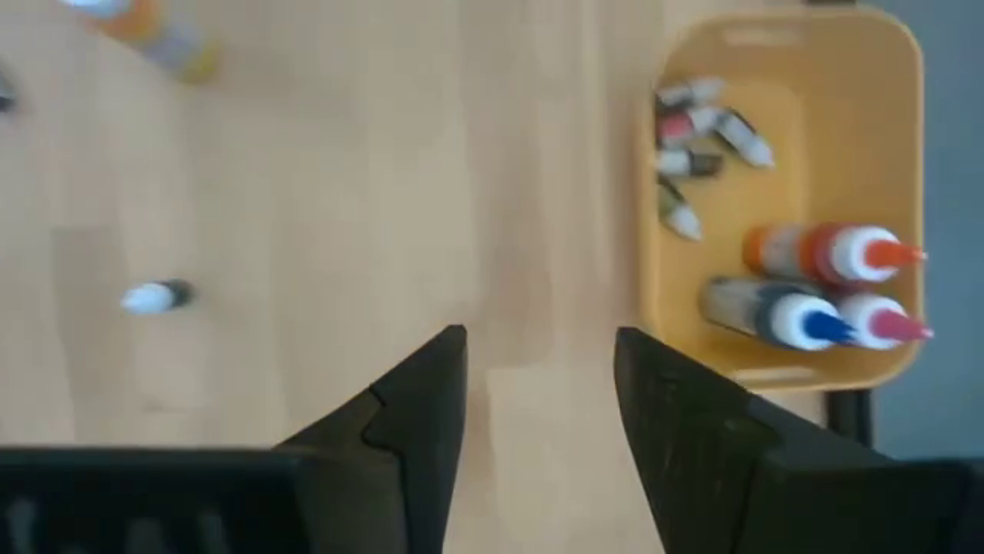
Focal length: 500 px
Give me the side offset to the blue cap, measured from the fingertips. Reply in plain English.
The off-center distance of the blue cap from the gripper centerline is 156 mm to the right.
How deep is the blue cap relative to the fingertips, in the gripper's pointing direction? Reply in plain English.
Measured along the approach axis, the fingertips are short of the blue cap by 129 mm.
